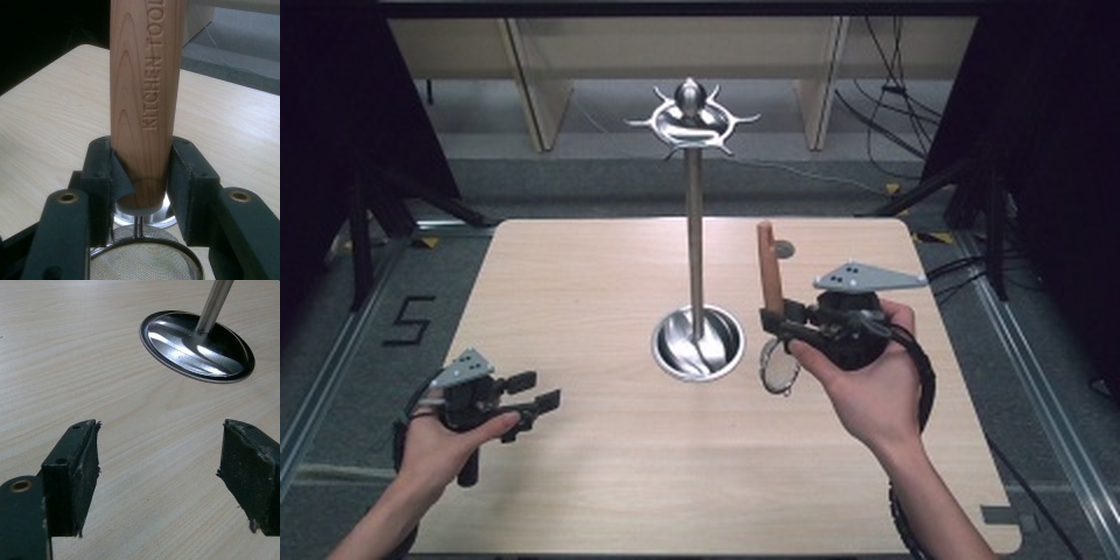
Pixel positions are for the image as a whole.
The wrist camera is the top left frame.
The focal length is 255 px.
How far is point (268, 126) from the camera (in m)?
0.41
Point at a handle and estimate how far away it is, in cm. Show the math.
Location: (146, 88)
Endpoints: (111, 107), (175, 107)
Span in pixels = 175 - 111 = 64 px
Real span ≈ 2.2 cm
Distance from the camera = focal length × real span / span in pixels = 255 × 2.2 / 64 = 8.8 cm
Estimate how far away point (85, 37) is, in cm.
157.9
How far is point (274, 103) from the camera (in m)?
0.45
